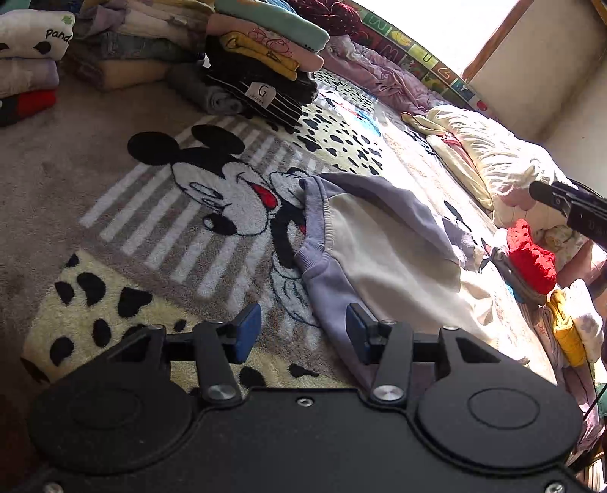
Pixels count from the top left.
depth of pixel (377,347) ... 95 millimetres
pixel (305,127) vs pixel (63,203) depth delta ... 318 millimetres
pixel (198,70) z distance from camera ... 356 millimetres
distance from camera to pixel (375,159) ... 566 millimetres
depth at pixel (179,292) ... 189 millimetres
